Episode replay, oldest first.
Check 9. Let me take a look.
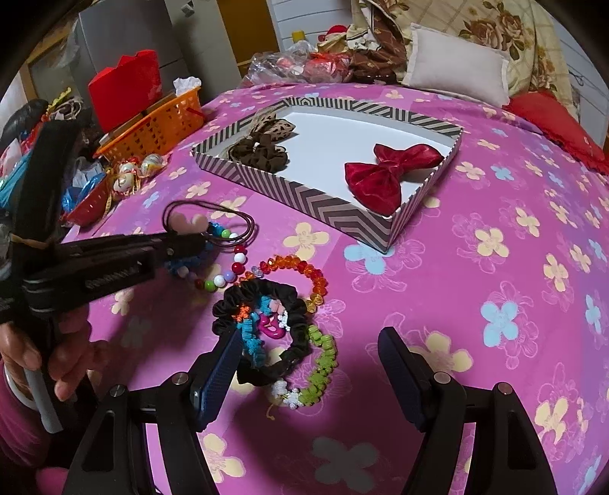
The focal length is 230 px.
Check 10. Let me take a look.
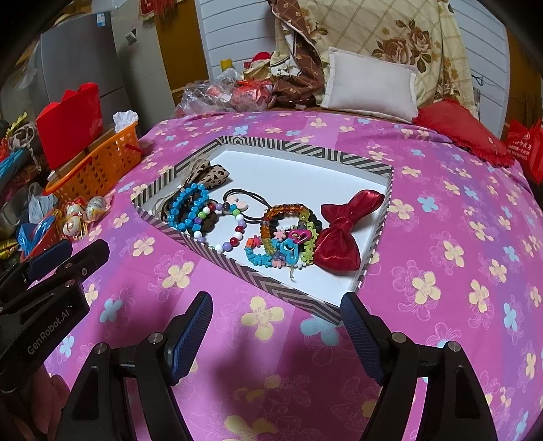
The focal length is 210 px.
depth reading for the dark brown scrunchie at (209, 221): 9.8 inches
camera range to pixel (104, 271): 9.2 inches
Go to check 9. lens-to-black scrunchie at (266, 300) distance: 6.1 inches
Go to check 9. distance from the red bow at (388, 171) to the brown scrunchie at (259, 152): 6.3 inches
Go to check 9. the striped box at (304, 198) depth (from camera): 7.4 inches
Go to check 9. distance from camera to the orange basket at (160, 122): 15.9 inches
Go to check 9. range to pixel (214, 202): 10.3 inches
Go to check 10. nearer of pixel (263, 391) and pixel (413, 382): Pixel (413, 382)
